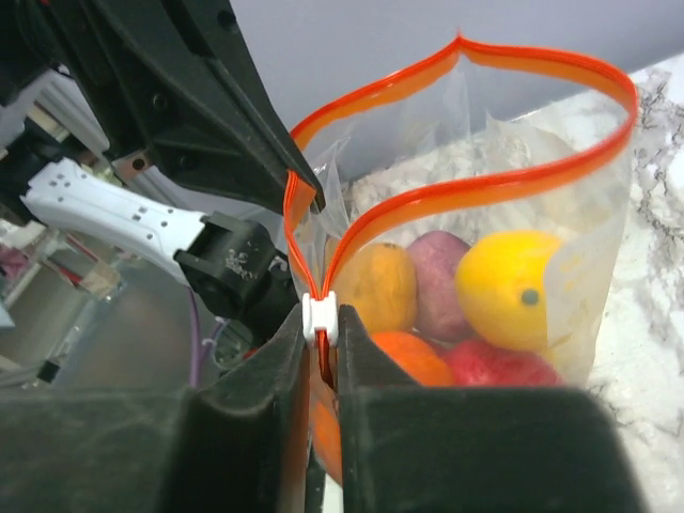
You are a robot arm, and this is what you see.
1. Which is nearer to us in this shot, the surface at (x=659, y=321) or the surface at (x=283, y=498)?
The surface at (x=283, y=498).
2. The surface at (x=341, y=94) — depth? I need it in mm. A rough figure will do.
591 mm.
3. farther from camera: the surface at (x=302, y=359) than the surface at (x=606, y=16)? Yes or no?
No.
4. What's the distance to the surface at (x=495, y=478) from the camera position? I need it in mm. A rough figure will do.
29 mm.
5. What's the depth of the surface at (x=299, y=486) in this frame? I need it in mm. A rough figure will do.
86 mm.
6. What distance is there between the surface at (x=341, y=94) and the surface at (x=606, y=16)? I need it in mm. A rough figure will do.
336 mm.
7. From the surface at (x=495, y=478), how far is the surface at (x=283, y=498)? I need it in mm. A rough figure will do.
54 mm.
